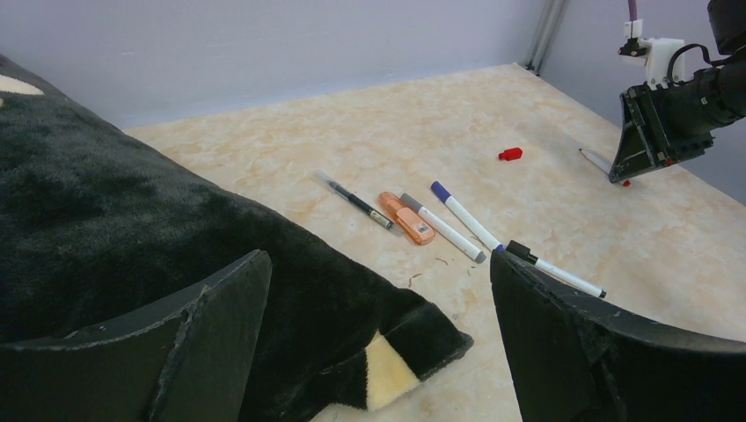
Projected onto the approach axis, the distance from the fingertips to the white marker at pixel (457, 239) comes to 16.2 centimetres.
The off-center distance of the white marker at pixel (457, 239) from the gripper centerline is 8.4 centimetres to the right.
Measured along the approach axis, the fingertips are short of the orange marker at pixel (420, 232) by 16.7 centimetres.
